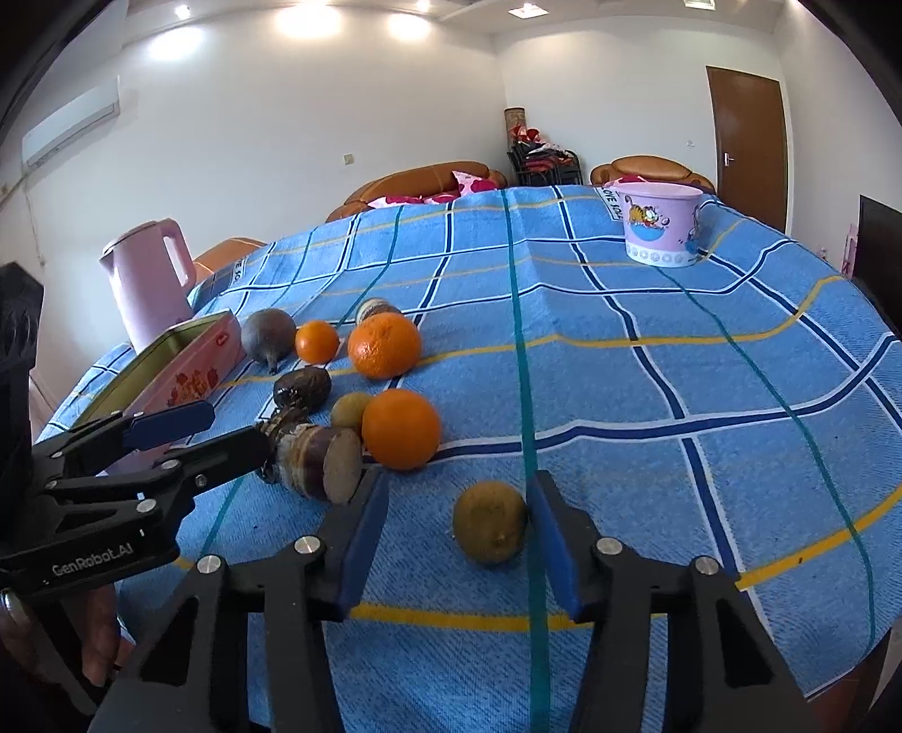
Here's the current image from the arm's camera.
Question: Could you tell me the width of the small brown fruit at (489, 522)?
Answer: 1.0 inches

